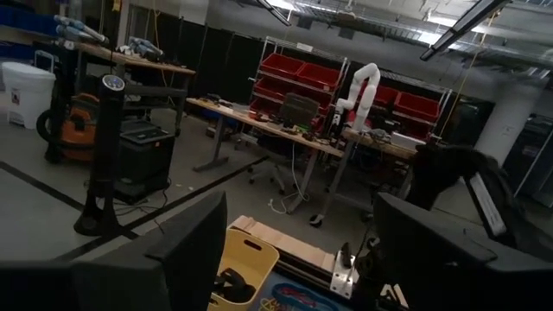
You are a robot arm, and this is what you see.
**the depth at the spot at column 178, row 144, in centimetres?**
385.2 cm

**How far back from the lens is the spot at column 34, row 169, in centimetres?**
232.8 cm

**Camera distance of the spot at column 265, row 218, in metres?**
2.624 m

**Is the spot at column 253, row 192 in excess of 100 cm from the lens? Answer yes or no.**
yes

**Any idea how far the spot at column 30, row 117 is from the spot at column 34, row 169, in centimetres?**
98.0 cm

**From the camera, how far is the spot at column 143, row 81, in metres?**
3.621 m

